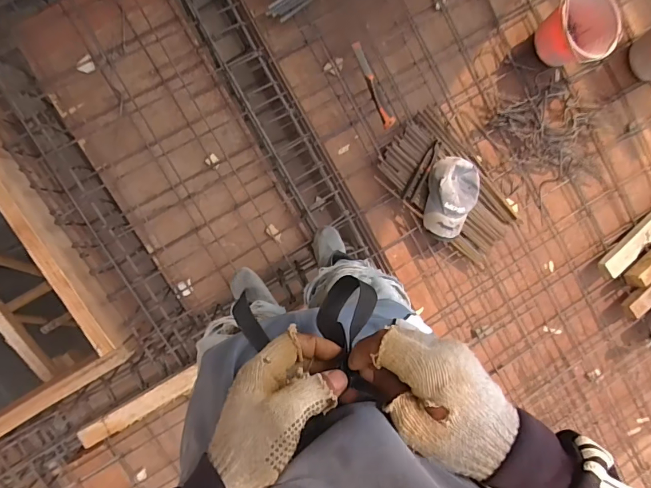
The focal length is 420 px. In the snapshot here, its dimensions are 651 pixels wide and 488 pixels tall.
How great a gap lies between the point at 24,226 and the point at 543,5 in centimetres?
204.5

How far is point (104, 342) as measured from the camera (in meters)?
1.305

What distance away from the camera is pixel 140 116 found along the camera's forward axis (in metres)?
1.346

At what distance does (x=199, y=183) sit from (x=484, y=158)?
1.058 meters

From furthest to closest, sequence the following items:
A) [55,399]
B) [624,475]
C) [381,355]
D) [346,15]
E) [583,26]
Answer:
[624,475] > [583,26] > [346,15] > [55,399] > [381,355]

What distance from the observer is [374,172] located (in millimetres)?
1495

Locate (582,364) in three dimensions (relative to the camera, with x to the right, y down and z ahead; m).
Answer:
(1.039, 0.488, 1.707)

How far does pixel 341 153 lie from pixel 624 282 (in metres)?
1.223

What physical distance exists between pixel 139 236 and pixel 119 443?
27.55 inches

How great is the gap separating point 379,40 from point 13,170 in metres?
1.282

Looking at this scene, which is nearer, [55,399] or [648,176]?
[55,399]

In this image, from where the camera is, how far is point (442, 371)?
29.5 cm

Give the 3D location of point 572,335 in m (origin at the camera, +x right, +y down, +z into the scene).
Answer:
(0.987, 0.367, 1.685)

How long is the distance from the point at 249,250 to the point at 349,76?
71.4 centimetres

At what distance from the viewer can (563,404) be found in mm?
1741

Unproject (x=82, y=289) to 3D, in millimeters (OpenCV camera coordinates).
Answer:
(-770, 144, 1334)

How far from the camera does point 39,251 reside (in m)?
1.265

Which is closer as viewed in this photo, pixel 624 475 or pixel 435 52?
pixel 435 52

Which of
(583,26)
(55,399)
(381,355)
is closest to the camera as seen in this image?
(381,355)

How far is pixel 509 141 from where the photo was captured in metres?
1.601

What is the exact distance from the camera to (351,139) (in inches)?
59.92

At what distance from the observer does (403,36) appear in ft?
5.041

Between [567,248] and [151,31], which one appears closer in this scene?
[151,31]
